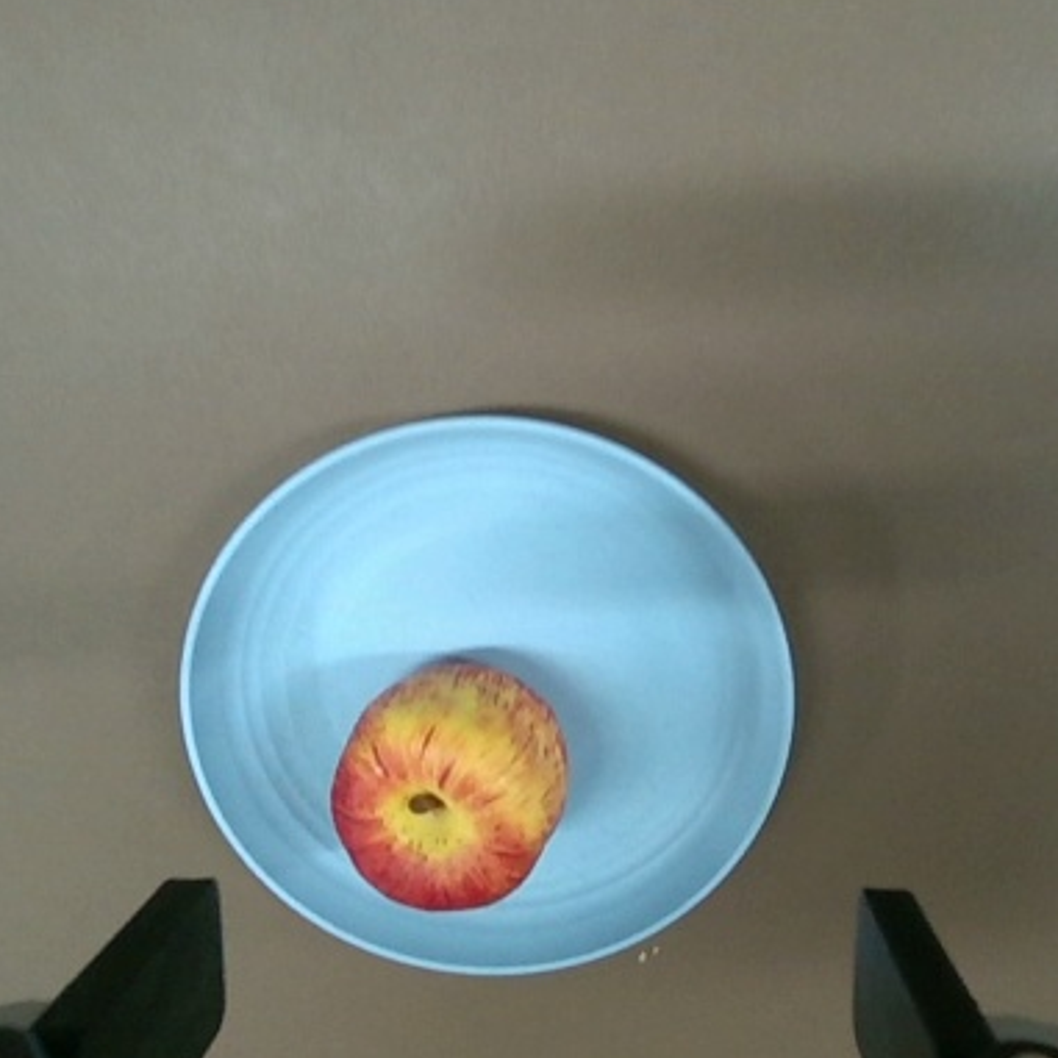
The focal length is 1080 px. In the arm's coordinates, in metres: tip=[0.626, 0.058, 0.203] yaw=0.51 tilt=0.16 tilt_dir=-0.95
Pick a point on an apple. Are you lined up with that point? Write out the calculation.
Apple: pixel (448, 795)
Spot straight below the gripper: (565, 584)
Gap right in the picture ~ -0.035 m
Gap up in the picture ~ -0.047 m
Picture right, in the arm's axes = (cos(yaw), sin(yaw)) = (cos(0.51), sin(0.51)) = (0.873, 0.488)
Picture up, in the arm's axes = (-sin(yaw), cos(yaw)) = (-0.488, 0.873)
Move = gap right * picture right + gap up * picture up = -0.035 * (0.873, 0.488) + (-0.047) * (-0.488, 0.873) = (-0.008, -0.058) m
New position = tip + move = (0.626, 0.058) + (-0.008, -0.058) = (0.618, 0.000) m
Length of the move = sqrt((-0.008)**2 + (-0.058)**2) = 0.059 m
Lined up (within 0.02 m)? 0.059 >= 0.02, so no
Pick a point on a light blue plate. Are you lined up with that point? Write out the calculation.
Light blue plate: pixel (523, 545)
Spot straight below the gripper: (565, 584)
Gap right in the picture ~ -0.014 m
Gap up in the picture ~ 0.015 m
Picture right, in the arm's axes = (cos(yaw), sin(yaw)) = (cos(0.51), sin(0.51)) = (0.873, 0.488)
Picture up, in the arm's axes = (-sin(yaw), cos(yaw)) = (-0.488, 0.873)
Move = gap right * picture right + gap up * picture up = -0.014 * (0.873, 0.488) + 0.015 * (-0.488, 0.873) = (-0.020, 0.006) m
New position = tip + move = (0.626, 0.058) + (-0.020, 0.006) = (0.606, 0.064) m
Length of the move = sqrt((-0.020)**2 + 0.006**2) = 0.021 m
Lined up (within 0.02 m)? 0.021 >= 0.02, so no
